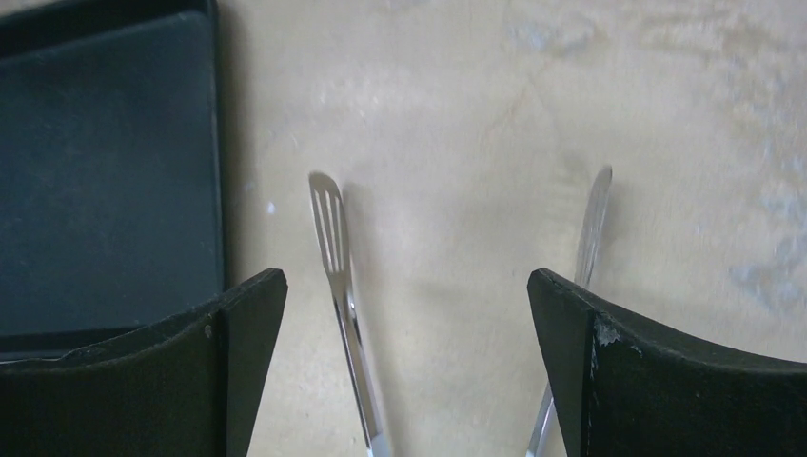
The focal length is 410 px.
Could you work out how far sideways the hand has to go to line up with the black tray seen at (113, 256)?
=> Left by 205 millimeters
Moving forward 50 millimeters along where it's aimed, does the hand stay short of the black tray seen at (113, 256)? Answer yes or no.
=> Yes
